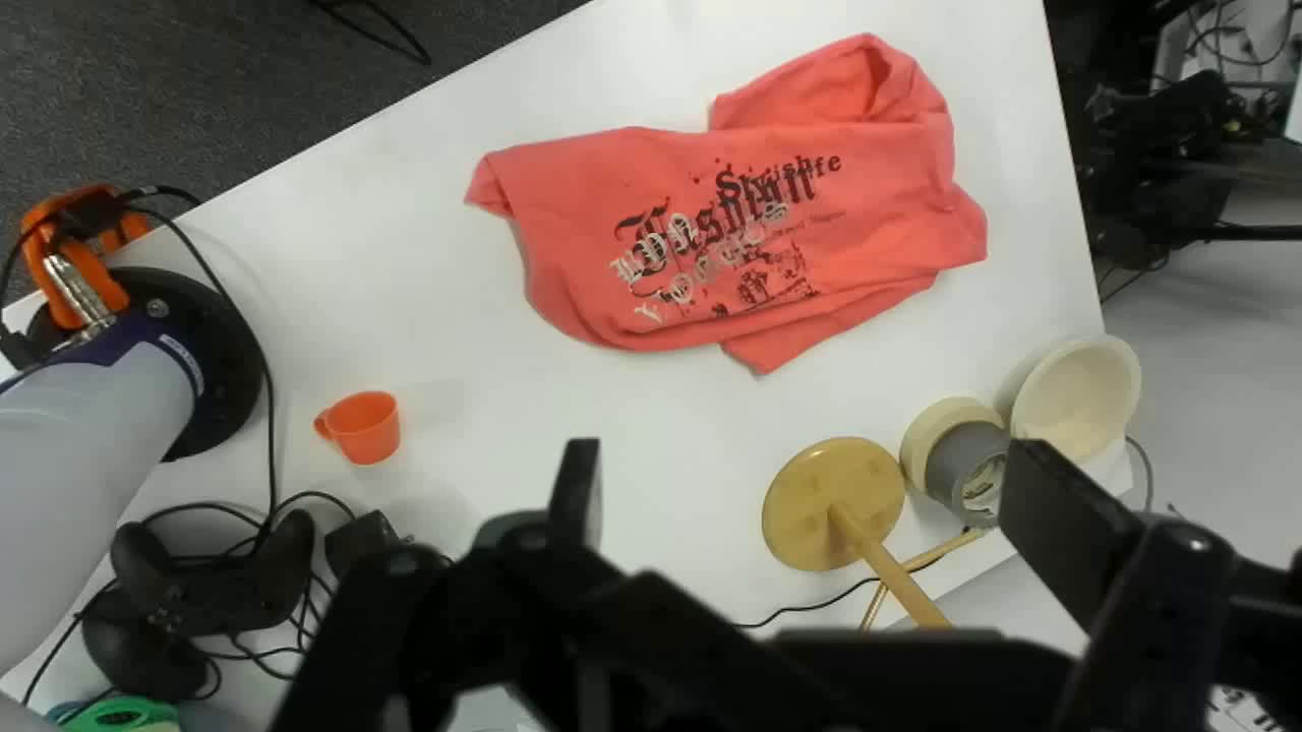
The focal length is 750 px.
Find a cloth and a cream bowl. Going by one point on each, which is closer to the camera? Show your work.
Cloth: pixel (732, 234), depth ≈ 65.6 cm
Cream bowl: pixel (1078, 397), depth ≈ 80.2 cm
Depths: 65.6 < 80.2
Closer to the camera: cloth
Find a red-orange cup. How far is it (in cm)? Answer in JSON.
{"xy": [363, 427], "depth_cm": 62.9}
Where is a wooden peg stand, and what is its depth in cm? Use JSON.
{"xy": [834, 503], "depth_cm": 79.7}
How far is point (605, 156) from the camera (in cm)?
61.2
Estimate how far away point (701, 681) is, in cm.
8.0
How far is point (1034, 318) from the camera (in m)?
0.787
